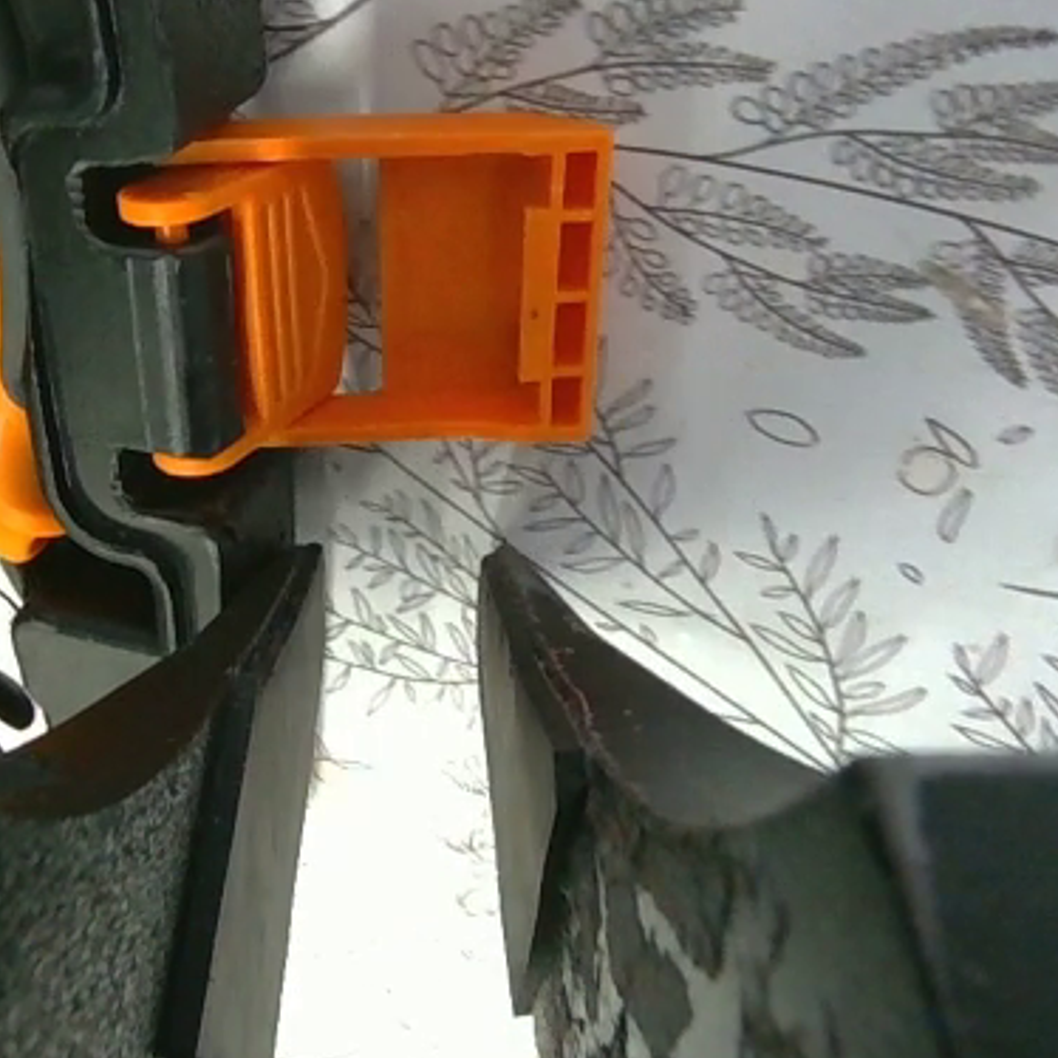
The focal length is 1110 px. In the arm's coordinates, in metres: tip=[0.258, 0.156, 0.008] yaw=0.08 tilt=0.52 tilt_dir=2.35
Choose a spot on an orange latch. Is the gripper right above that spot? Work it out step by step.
Orange latch: at (490, 193)
Spot straight below the gripper: (413, 546)
Error right in the image ≈ 0.011 m
Error up in the image ≈ 0.052 m
Image right, in the arm's axes = (cos(yaw), sin(yaw)) = (cos(0.08), sin(0.08)) = (0.997, 0.080)
Image up, in the arm's axes = (-sin(yaw), cos(yaw)) = (-0.080, 0.997)
Move = error right × image right + error up × image up = 0.011 × (0.997, 0.080) + 0.052 × (-0.080, 0.997) = (0.007, 0.053) m
Goal = tip + move = (0.258, 0.156) + (0.007, 0.053) = (0.265, 0.209) m
Distance to move = √(0.007² + 0.053²) = 0.053 m
Lined up (within 0.02 m)? 0.053 ≥ 0.02, so no
